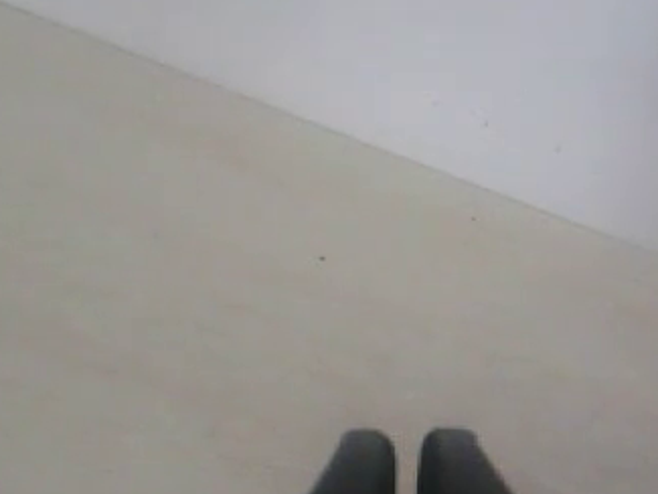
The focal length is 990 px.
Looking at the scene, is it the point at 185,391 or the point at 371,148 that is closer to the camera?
the point at 185,391

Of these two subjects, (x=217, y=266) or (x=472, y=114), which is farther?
(x=472, y=114)

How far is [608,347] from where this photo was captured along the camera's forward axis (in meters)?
0.58

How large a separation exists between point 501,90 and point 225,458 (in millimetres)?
356

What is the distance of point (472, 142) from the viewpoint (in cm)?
68.6

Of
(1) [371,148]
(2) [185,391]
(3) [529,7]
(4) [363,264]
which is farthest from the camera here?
(1) [371,148]

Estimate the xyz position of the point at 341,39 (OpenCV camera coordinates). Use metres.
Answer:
(0.008, -0.137, 0.664)

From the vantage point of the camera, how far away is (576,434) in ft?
1.62

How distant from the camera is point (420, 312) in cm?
54.3

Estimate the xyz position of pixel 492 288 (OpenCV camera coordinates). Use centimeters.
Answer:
(9.9, 2.5, 59.2)

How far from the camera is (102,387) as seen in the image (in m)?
0.42

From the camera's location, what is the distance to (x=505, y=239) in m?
0.65

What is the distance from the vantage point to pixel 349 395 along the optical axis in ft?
1.52

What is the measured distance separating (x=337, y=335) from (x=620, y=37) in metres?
0.29

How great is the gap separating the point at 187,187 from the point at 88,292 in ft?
0.41

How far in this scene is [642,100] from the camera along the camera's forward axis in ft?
2.12

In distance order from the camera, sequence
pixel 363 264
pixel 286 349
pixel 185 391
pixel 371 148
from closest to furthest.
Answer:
pixel 185 391 < pixel 286 349 < pixel 363 264 < pixel 371 148

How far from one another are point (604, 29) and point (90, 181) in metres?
0.33

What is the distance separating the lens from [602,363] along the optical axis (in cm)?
55.9

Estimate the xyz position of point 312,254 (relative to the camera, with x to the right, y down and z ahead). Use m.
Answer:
(-0.009, 0.004, 0.559)

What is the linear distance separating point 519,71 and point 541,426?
26.3cm

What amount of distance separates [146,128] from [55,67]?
0.253 ft

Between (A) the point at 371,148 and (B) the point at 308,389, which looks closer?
(B) the point at 308,389
